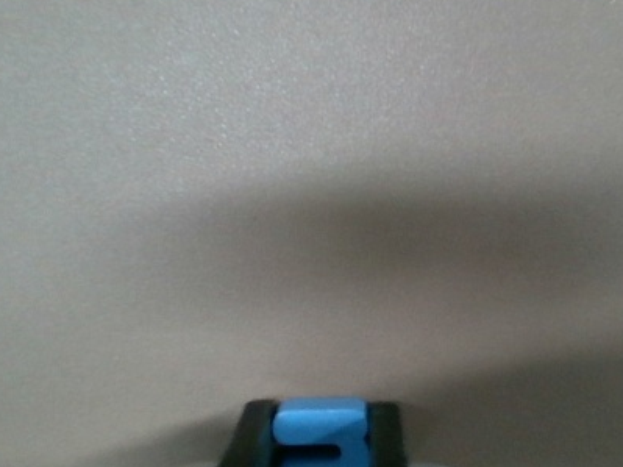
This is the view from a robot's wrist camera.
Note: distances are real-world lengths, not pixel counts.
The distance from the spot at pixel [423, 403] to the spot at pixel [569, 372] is 38 millimetres.
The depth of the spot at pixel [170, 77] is 150 millimetres.
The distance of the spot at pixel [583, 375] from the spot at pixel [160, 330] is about 109 millimetres.
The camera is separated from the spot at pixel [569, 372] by 151 millimetres.
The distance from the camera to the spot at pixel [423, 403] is 155 millimetres.
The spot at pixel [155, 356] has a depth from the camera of 160 millimetres.
